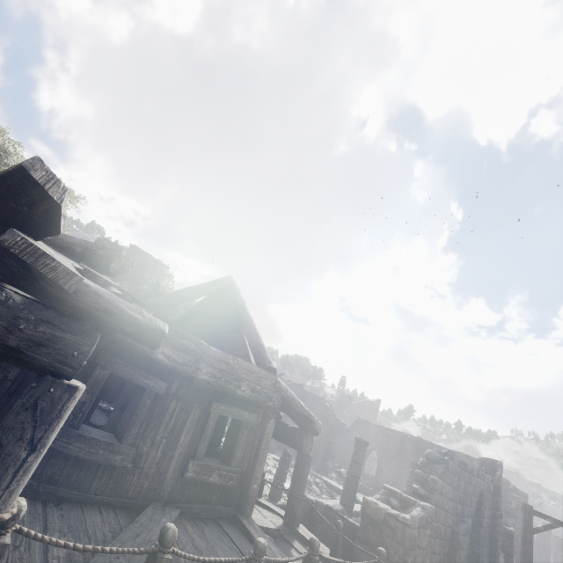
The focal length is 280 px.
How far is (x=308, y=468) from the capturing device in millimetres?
7781

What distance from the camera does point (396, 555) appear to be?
23.0 ft

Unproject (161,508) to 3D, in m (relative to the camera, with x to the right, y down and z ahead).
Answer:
(-2.07, 3.92, 4.86)

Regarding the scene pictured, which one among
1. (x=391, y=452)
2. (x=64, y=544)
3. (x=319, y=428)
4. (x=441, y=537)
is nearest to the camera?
(x=64, y=544)

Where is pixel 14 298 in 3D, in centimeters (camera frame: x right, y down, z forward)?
(-233, 15, 246)

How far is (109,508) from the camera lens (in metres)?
4.52

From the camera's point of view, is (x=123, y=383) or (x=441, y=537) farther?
(x=123, y=383)

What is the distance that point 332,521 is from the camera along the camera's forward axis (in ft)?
28.0

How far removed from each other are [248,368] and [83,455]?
11.0 ft

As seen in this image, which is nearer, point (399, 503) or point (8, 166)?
point (399, 503)

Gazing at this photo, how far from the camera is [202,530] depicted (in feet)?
16.8

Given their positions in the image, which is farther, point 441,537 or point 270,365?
point 441,537

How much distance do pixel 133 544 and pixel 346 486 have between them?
32.7 feet

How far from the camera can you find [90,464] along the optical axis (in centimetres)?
448

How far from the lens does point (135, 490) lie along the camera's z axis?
4844 mm

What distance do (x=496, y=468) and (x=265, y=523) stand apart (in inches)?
729

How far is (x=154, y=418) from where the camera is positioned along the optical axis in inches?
206

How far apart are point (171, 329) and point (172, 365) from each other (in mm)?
690

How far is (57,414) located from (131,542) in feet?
8.53

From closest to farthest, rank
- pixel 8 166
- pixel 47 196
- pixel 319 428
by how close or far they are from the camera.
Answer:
pixel 47 196
pixel 319 428
pixel 8 166

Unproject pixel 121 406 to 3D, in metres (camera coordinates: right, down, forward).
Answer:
(-3.99, 3.13, 7.04)

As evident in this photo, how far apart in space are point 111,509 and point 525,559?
48.6 feet

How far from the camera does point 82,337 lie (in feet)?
9.01
